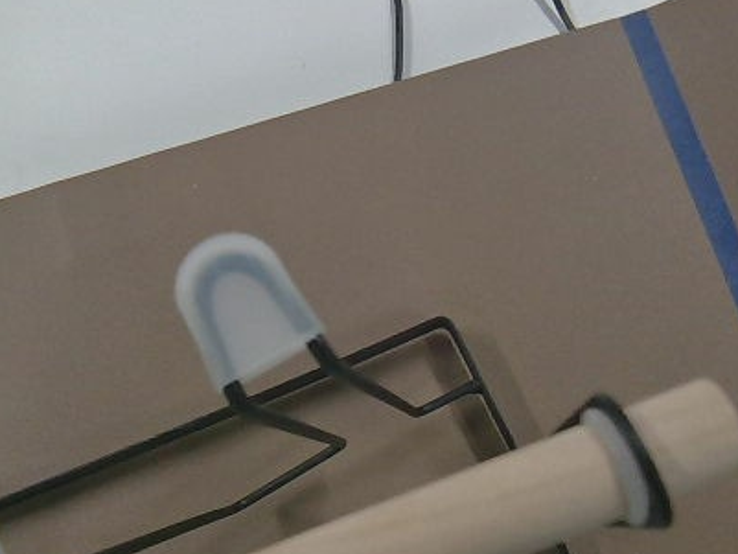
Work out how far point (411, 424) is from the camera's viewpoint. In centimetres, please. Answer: Approx. 29.4 cm.
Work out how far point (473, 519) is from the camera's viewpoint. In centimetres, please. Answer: Approx. 11.3 cm.
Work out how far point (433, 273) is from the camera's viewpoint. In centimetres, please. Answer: Approx. 31.0 cm.
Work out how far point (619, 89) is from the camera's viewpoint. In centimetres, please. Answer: Approx. 32.4 cm.
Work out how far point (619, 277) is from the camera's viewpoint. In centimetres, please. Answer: Approx. 30.4 cm.
